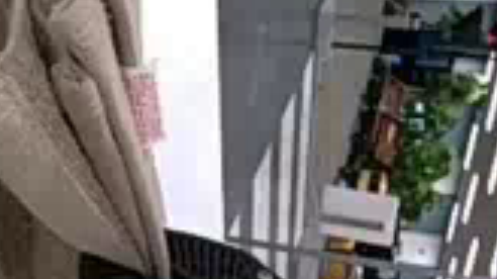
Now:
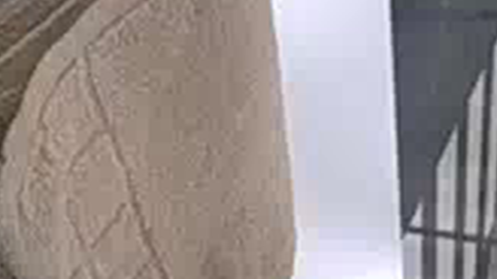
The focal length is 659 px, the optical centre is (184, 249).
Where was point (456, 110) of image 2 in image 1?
[270, 129]
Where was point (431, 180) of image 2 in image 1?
[249, 192]
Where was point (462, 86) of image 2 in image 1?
[276, 107]
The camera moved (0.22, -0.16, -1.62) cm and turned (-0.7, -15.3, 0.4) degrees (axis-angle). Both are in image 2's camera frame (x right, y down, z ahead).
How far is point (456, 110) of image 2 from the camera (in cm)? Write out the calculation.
In image 1: (270, 129)
Lens distortion: small
Corrected for the turn = (270, 129) rotated by (0.7, 15.3, -0.4) degrees = (460, 110)
Disparity in x = 460 - 456 = 4 px, too small to triangulate
Estimated depth ≈ 454.0 cm
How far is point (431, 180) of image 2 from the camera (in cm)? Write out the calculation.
In image 1: (249, 192)
Lens distortion: small
Corrected for the turn = (249, 192) rotated by (0.7, 15.3, -0.4) degrees = (436, 179)
Disparity in x = 436 - 431 = 5 px, too small to triangulate
Estimated depth ≈ 428.3 cm
